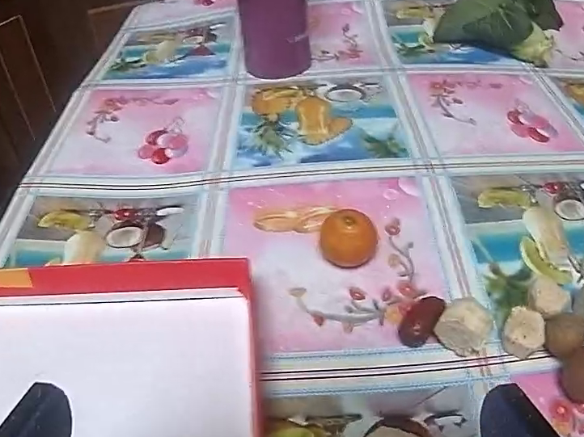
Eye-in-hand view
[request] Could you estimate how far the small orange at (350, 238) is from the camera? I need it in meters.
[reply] about 0.260 m
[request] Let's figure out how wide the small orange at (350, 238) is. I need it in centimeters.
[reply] about 3.2 cm
